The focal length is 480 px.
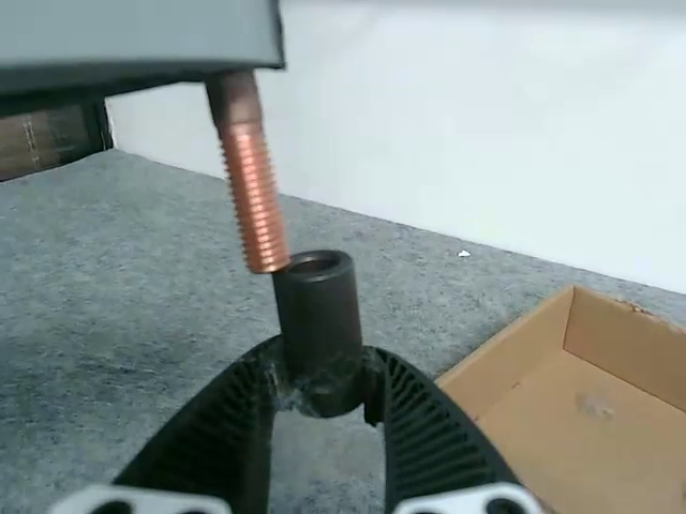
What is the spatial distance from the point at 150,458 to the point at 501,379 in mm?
234

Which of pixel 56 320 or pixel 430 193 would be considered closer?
pixel 56 320

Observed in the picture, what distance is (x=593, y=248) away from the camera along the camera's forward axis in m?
0.429

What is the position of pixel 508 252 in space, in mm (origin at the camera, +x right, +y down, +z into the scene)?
(146, -5, 461)

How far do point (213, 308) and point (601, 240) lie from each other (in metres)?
0.332

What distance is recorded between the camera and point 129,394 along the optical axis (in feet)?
0.951

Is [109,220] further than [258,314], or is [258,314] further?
[109,220]

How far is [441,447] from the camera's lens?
0.088 metres

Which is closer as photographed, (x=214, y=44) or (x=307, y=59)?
(x=214, y=44)

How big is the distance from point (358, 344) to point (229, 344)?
0.241 metres

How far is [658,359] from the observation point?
0.284 meters

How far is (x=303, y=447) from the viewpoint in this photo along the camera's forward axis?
25.8 centimetres

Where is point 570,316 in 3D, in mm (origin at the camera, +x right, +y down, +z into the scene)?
(141, 39, 317)

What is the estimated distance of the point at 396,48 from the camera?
446 mm

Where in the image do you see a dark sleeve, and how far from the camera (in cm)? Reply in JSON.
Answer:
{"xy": [316, 311], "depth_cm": 10.4}

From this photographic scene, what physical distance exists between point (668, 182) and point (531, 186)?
0.103 metres

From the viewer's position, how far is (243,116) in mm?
101

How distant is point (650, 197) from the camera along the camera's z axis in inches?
15.40
